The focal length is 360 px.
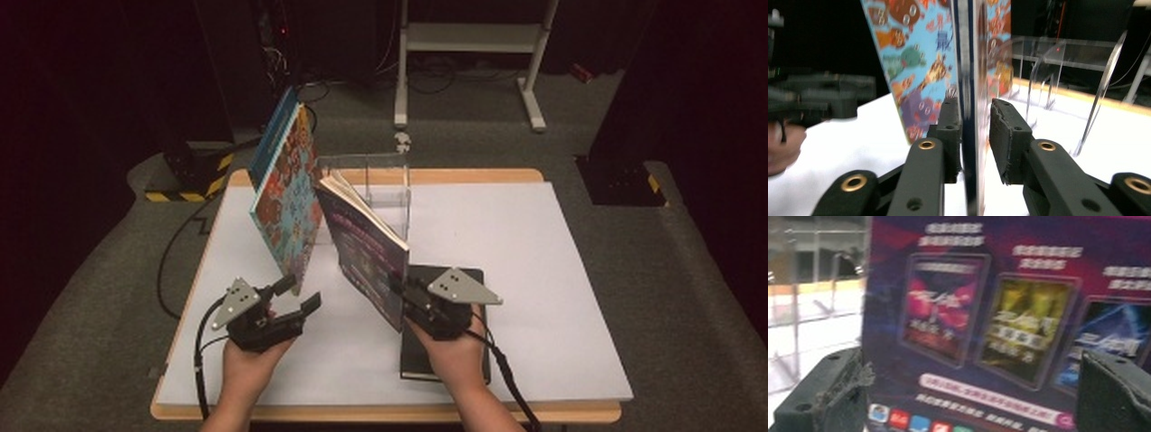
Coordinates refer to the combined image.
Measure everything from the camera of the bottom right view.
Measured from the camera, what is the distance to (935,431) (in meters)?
0.240

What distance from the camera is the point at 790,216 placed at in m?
0.349

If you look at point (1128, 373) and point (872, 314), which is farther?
point (872, 314)

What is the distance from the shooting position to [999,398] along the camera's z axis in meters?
0.226

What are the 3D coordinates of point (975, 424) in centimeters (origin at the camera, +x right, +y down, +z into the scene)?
(1.0, 6.7, 23.4)

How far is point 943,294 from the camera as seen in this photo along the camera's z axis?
20.7 centimetres

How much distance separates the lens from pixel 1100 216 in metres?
0.182

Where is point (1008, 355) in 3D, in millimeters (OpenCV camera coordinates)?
(29, 19, 215)

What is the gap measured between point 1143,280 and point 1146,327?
25 millimetres

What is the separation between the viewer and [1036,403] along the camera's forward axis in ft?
0.731

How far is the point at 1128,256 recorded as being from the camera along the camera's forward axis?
18.6cm

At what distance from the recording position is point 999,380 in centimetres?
22.1

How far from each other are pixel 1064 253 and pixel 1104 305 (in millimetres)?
36

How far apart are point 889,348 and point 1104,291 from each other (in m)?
0.128

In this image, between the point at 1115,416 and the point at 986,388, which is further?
the point at 986,388

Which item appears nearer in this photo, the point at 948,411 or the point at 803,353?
the point at 948,411

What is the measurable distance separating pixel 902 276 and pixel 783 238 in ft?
0.303
